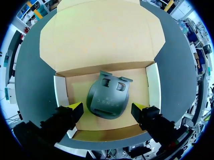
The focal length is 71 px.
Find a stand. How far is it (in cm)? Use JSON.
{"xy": [108, 99], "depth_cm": 11.8}
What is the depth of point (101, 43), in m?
0.09
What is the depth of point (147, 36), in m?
0.09
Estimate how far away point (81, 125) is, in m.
0.13
